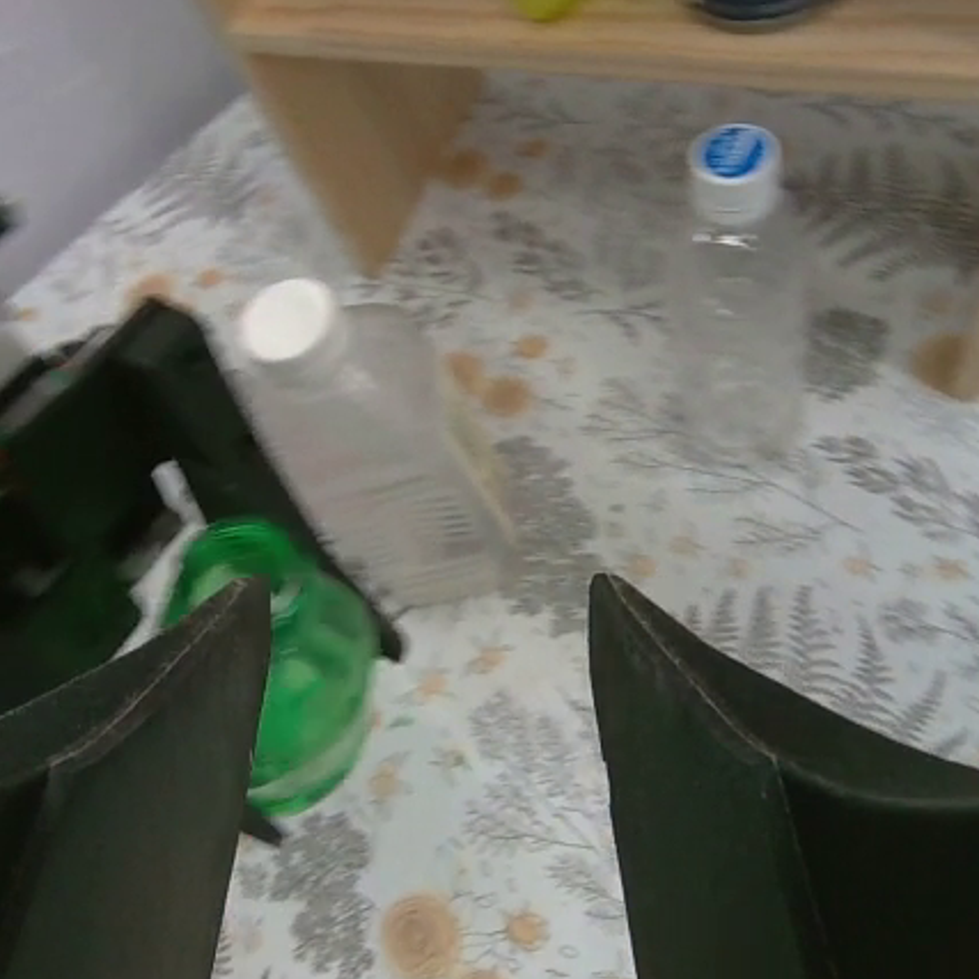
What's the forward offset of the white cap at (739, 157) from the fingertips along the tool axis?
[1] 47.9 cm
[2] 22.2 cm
[2] 22.2 cm
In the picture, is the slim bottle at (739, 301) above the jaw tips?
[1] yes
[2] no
[1] yes
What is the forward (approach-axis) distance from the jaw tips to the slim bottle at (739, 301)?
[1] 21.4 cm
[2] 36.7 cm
[1] 21.4 cm
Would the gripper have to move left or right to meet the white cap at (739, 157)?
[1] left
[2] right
[2] right
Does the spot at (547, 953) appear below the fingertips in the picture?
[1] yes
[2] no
[1] yes
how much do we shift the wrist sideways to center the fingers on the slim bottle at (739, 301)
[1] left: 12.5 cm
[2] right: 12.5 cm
[2] right: 12.5 cm
